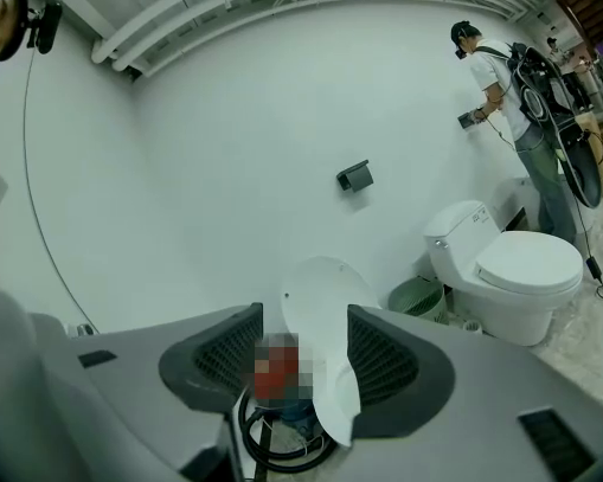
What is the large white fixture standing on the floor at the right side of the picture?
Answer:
a toilet
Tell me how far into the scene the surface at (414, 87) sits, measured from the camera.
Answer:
891 mm.
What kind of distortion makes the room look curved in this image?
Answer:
wide-angle fisheye distortion
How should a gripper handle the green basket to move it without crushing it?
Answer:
Grip it gently by its rim and lift it slowly.
